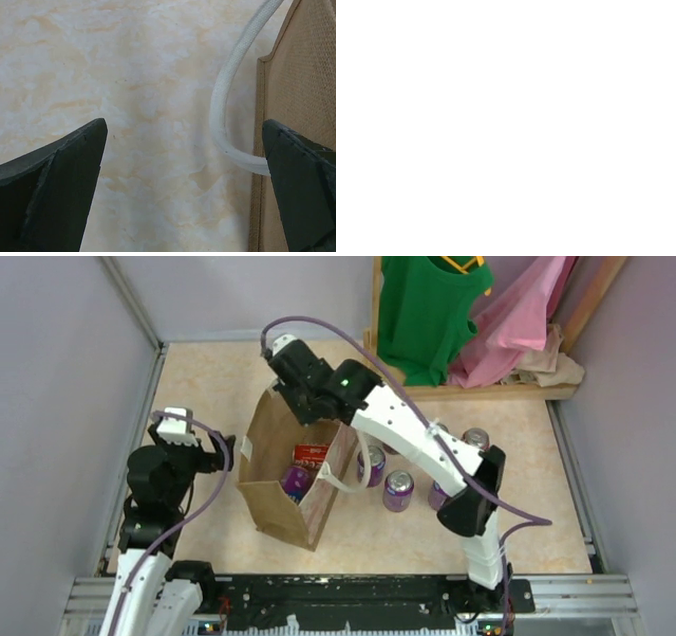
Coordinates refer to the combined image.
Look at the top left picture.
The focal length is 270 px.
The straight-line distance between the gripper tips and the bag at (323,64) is ninety-one millimetres.
